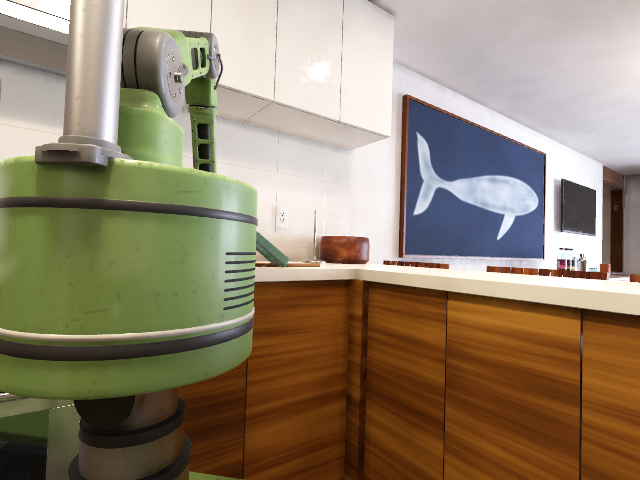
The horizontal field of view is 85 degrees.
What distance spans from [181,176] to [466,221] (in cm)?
262.4

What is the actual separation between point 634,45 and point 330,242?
211.6 centimetres

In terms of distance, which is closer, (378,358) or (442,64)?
(378,358)

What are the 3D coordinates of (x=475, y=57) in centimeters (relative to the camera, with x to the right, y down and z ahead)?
(97.5, -114.5, 219.3)

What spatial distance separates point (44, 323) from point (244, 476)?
0.929 metres

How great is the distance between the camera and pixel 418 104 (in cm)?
237.3

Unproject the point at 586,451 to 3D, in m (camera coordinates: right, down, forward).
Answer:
(0.547, 0.434, 0.717)

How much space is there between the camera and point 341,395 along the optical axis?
1.271 meters

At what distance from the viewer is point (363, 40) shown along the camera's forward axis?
169.8 centimetres

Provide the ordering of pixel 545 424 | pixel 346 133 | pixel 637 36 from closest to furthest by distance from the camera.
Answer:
pixel 545 424 < pixel 346 133 < pixel 637 36

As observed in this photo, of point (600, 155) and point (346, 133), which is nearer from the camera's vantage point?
point (346, 133)

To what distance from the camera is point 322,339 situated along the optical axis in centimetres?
122.3

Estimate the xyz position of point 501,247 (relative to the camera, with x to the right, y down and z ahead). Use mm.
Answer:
(1554, 64, 2994)

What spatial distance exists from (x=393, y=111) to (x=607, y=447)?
201.4 centimetres

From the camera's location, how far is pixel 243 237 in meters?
0.493

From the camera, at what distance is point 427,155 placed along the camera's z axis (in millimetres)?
2425

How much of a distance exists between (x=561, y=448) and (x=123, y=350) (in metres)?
0.887

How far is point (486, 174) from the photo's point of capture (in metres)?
2.863

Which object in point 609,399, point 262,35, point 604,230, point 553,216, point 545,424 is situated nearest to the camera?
point 609,399

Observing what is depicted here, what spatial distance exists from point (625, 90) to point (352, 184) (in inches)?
87.93

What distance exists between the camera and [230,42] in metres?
1.308

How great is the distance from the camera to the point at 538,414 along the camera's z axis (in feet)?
2.601

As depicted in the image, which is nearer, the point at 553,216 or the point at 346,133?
the point at 346,133
